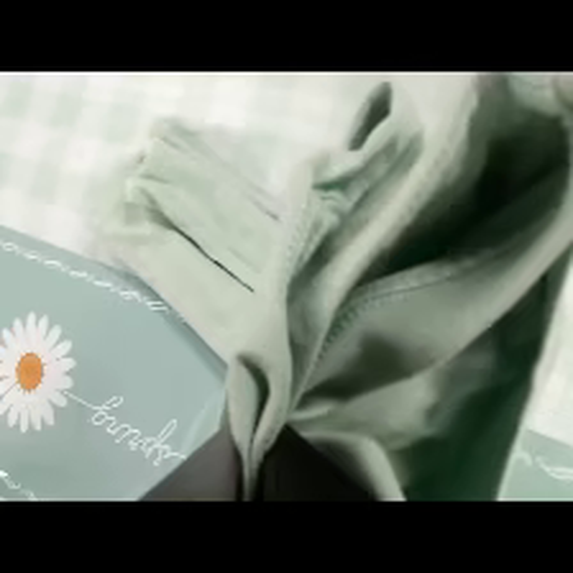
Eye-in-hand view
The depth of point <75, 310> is 61 centimeters.
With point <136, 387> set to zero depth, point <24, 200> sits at 10 centimeters.
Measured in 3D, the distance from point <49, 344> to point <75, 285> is 7 centimeters.
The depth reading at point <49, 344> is 62 centimeters.
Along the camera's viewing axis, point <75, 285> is 61 centimeters out.
